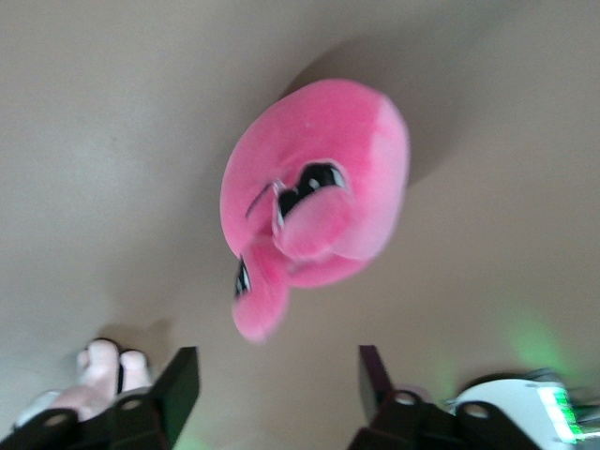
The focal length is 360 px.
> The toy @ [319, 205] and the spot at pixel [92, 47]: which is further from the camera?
The spot at pixel [92, 47].
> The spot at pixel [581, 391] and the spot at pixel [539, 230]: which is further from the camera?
The spot at pixel [581, 391].
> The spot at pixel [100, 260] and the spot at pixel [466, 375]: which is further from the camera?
The spot at pixel [466, 375].
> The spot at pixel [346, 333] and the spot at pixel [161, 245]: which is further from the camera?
The spot at pixel [346, 333].
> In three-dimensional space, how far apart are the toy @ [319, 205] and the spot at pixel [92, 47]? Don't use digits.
Twenty-seven centimetres.
